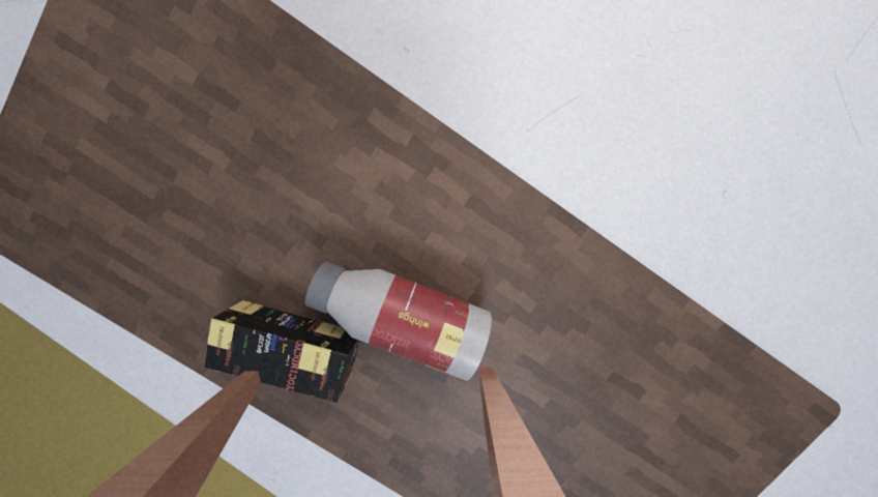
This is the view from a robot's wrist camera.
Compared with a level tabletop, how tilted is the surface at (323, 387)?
~0°

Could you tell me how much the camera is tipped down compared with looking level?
~80°

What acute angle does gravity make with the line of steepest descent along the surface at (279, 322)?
~0°

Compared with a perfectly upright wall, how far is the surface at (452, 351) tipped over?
~89°

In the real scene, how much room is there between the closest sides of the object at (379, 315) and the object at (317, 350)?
~0.9 cm

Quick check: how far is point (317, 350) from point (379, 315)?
~5.0 cm

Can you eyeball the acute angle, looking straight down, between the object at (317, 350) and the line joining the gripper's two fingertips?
~17°

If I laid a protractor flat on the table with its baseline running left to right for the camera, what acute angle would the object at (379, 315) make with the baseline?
~22°

